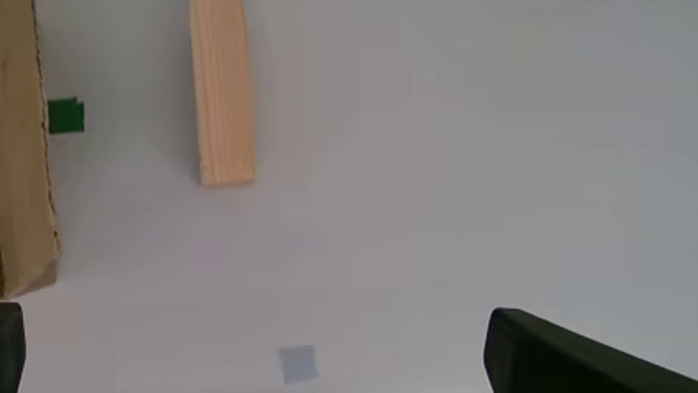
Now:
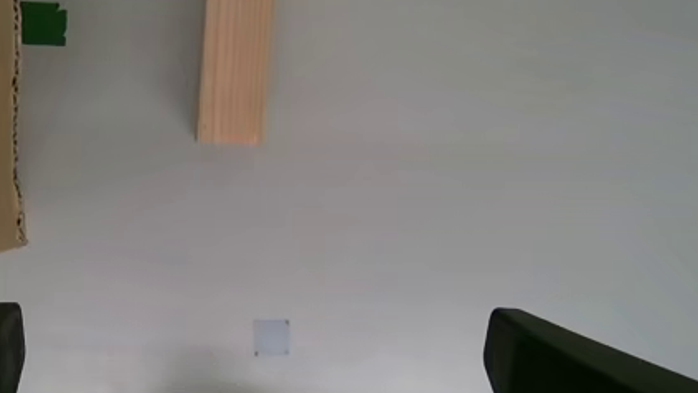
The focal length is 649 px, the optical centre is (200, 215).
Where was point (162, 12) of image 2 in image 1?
[163, 92]
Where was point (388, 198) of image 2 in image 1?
[384, 222]
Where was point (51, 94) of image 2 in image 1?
[78, 173]
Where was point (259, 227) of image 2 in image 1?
[273, 263]
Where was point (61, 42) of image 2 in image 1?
[81, 128]
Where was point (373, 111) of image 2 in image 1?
[356, 148]
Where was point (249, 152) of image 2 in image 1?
[254, 199]
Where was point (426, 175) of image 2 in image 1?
[414, 197]
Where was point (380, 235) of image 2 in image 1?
[383, 256]
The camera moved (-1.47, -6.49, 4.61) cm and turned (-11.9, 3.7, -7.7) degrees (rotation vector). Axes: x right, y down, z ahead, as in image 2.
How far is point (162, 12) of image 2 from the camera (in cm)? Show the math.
Match in image 1: (163, 92)
Lens distortion: small
With the camera's turn undone = (163, 92) rotated by (11.9, -3.7, 7.7) degrees = (144, -63)
Parallax in y = -63 − 12 = -75 px
Pixels from centre = -63 − 215 = -278 px
Depth = (focal length × move down − pixels from centre × move ahead) ÷ parallax = (649 × (-6.49) − (-278) × 4.61) ÷ (-75) = (-4212.01 − (-1281.58)) ÷ (-75) = -2930.43 ÷ (-75) = 39.1 cm
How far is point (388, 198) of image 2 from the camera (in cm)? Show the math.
Match in image 1: (384, 222)
Lens distortion: small
With the camera's turn undone = (384, 222) rotated by (11.9, -3.7, 7.7) degrees = (348, 109)
Parallax in y = 109 − 198 = -89 px
Pixels from centre = 109 − 215 = -106 px
Depth = (focal length × move down − pixels from centre × move ahead) ÷ parallax = (649 × (-6.49) − (-106) × 4.61) ÷ (-89) = (-4212.01 − (-488.66)) ÷ (-89) = -3723.35 ÷ (-89) = 41.8 cm
